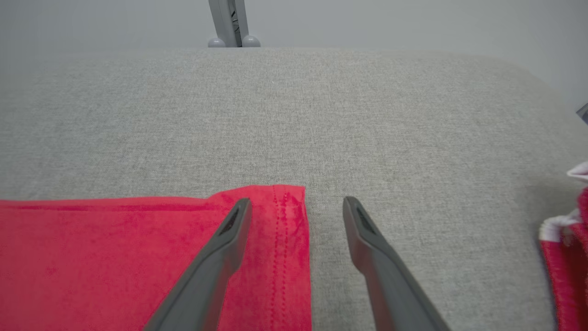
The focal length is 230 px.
Depth check: which is nearer the camera, the point at (183, 172) or the point at (447, 48)? -> The point at (183, 172).
Depth check: which is nearer the camera, the point at (492, 37) or the point at (46, 89)? -> The point at (46, 89).
Depth check: which is nearer the camera, the point at (507, 235) or the point at (332, 105)? -> The point at (507, 235).
